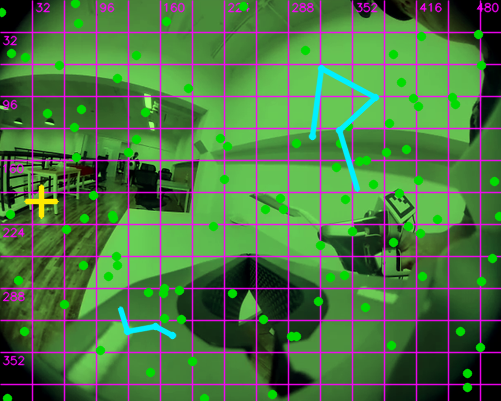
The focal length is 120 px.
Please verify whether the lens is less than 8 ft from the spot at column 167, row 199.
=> No.
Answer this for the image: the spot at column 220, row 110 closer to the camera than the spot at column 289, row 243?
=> No.
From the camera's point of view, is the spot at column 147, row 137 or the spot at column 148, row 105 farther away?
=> spot at column 147, row 137
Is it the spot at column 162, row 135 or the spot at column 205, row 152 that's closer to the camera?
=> spot at column 205, row 152
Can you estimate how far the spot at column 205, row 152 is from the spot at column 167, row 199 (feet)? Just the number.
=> 10.6
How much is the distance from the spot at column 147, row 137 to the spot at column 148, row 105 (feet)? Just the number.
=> 7.8
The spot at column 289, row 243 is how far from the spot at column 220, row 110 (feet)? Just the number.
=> 6.7
